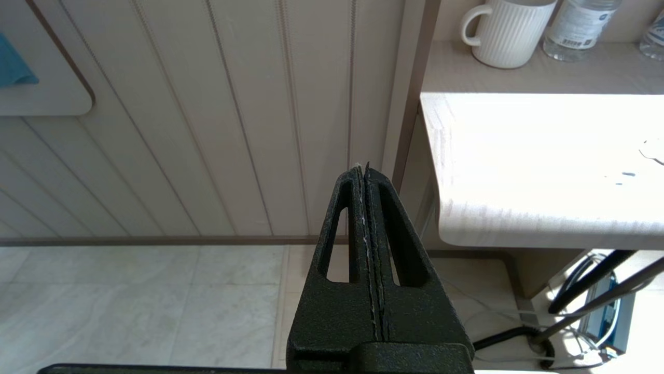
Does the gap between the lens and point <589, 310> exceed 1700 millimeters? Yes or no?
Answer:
No
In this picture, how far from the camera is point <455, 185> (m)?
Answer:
0.370 meters
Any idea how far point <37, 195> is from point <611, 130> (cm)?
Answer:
129.7 centimeters
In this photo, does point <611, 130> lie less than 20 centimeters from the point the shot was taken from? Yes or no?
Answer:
No
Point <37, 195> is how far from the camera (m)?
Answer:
0.955 meters
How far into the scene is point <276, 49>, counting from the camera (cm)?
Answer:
60.8 centimeters
